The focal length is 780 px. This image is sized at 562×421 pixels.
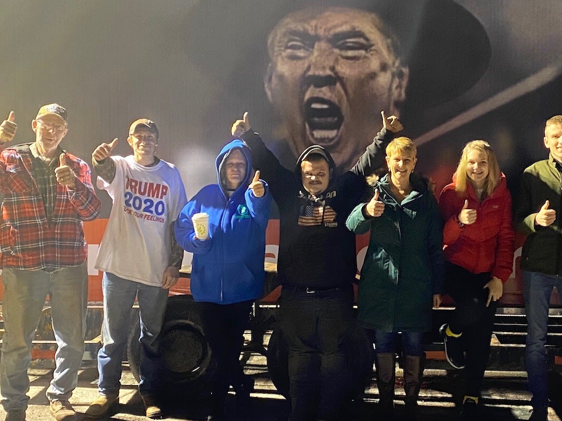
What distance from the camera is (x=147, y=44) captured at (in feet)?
15.9

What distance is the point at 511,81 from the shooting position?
4.55m

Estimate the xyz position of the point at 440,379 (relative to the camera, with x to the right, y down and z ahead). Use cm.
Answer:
(113, 120, 551)

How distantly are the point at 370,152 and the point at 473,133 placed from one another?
66 centimetres

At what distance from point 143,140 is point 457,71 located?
6.18 feet

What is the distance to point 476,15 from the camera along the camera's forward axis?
4.56 meters

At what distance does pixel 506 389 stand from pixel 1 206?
3390 millimetres

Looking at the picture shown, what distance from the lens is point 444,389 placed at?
5273 mm

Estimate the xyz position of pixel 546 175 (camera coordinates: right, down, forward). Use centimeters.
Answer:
(150, -19, 429)

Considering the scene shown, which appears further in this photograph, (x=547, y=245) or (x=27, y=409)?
(x=27, y=409)

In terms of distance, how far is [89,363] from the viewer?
5.61 m

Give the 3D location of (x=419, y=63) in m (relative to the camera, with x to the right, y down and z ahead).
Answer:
(0.83, -0.88, 4.59)

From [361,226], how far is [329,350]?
2.37 ft

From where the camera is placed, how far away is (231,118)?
189 inches

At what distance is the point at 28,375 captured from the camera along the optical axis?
5.27 meters

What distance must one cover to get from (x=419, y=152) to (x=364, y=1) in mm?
966

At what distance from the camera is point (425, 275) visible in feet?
14.1

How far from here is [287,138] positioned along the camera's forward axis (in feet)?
15.5

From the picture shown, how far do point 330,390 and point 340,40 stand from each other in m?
2.05
